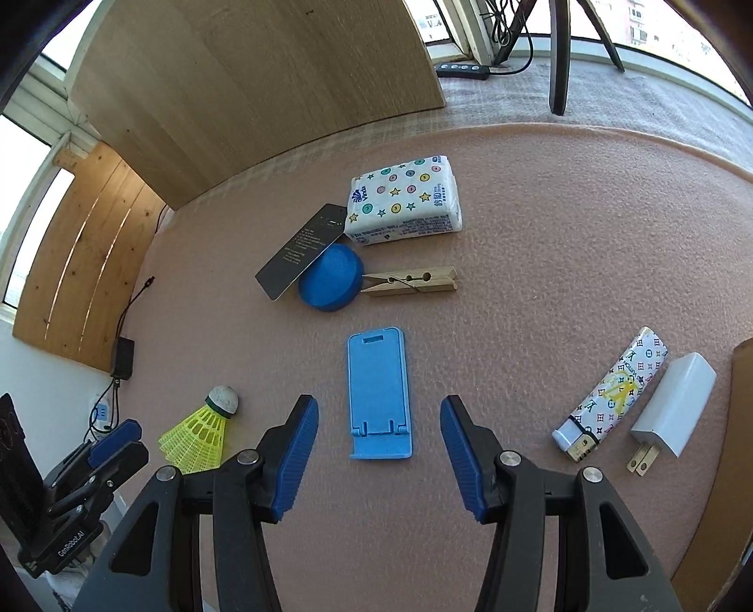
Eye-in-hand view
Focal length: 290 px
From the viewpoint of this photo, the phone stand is 168mm away.
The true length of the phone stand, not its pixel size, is 78mm.
